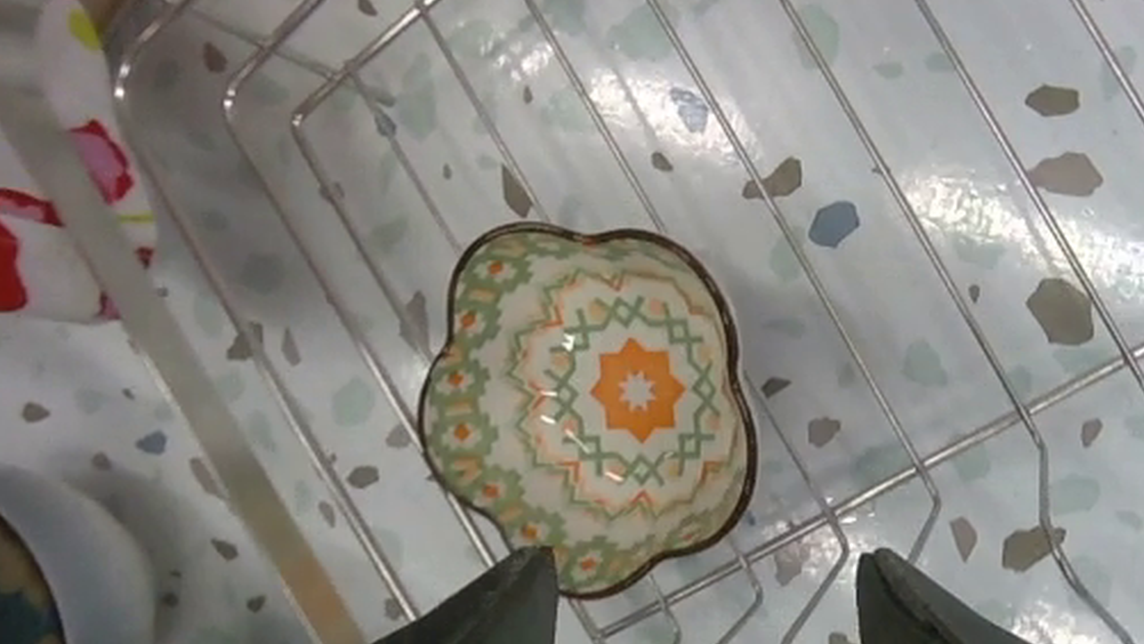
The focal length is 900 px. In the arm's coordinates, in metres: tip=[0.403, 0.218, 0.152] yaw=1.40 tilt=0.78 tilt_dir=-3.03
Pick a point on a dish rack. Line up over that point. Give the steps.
Dish rack: pixel (1044, 181)
Going straight down, the gripper lands at: (824, 453)
Error right in the image ≈ 0.062 m
Error up in the image ≈ 0.082 m
Image right, in the arm's axes = (cos(yaw), sin(yaw)) = (cos(1.40), sin(1.40)) = (0.170, 0.985)
Image up, in the arm's axes = (-sin(yaw), cos(yaw)) = (-0.985, 0.170)
Move = error right · image right + error up · image up = 0.062 · (0.170, 0.985) + 0.082 · (-0.985, 0.170) = (-0.070, 0.075) m
New position = tip + move = (0.403, 0.218) + (-0.070, 0.075) = (0.333, 0.293) m
Length of the move = √((-0.070)² + 0.075²) = 0.103 m
Lined up before moving (within 0.02 m)? 0.103 ≥ 0.02, so no
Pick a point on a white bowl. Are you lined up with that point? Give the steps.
White bowl: pixel (90, 558)
Going straight down, the gripper lands at: (824, 453)
Error right in the image ≈ -0.253 m
Error up in the image ≈ -0.042 m
Image right, in the arm's axes = (cos(yaw), sin(yaw)) = (cos(1.40), sin(1.40)) = (0.170, 0.985)
Image up, in the arm's axes = (-sin(yaw), cos(yaw)) = (-0.985, 0.170)
Move = error right · image right + error up · image up = -0.253 · (0.170, 0.985) + (-0.042) · (-0.985, 0.170) = (-0.002, -0.256) m
New position = tip + move = (0.403, 0.218) + (-0.002, -0.256) = (0.401, -0.038) m
Length of the move = √((-0.002)² + (-0.256)²) = 0.256 m
Lined up (within 0.02 m)? 0.256 ≥ 0.02, so no
